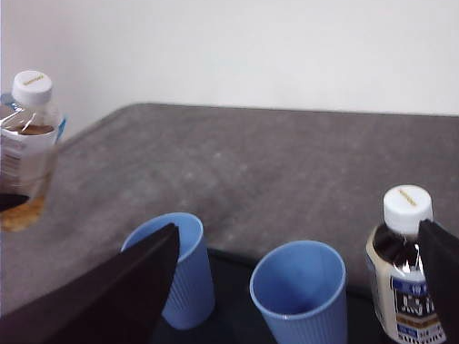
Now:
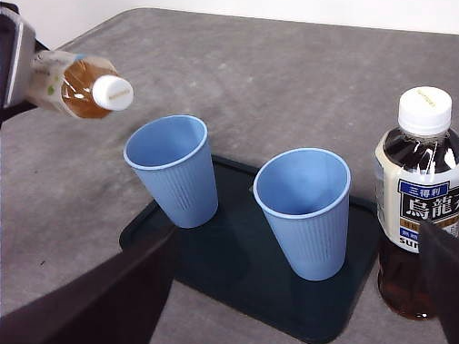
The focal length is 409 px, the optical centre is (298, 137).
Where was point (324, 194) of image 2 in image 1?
[321, 289]
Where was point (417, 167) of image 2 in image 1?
[406, 264]
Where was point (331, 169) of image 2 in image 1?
[326, 262]
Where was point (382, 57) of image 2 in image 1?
[369, 140]
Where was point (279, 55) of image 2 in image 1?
[271, 142]
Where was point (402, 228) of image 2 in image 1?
[399, 324]
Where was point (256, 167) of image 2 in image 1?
[252, 259]
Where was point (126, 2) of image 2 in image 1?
[125, 97]
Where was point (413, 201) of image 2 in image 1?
[406, 298]
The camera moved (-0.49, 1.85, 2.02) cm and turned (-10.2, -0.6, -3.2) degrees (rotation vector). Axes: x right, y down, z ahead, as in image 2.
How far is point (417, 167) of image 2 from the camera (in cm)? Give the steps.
Same point in image 1: (406, 264)
Lens distortion: small
Corrected for the turn = (406, 264) rotated by (10.2, 0.6, 3.2) degrees = (401, 193)
Shift in y = 193 - 167 = 26 px
Pixels from centre = 193 - 137 = 56 px
Depth = (focal length * move down - pixels from centre * move ahead) / shift = (409 * 1.85 - 56 * 2.02) / 26 = (756.65 - 113.12) / 26 = 643.53 / 26 = 24.8 cm
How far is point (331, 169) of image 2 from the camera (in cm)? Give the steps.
Same point in image 1: (326, 262)
Lens distortion: small
Corrected for the turn = (326, 262) rotated by (10.2, 0.6, 3.2) degrees = (324, 187)
Shift in y = 187 - 169 = 18 px
Pixels from centre = 187 - 137 = 50 px
Depth = (focal length * move down - pixels from centre * move ahead) / shift = (409 * 1.85 - 50 * 2.02) / 18 = (756.65 - 101) / 18 = 655.65 / 18 = 36.4 cm
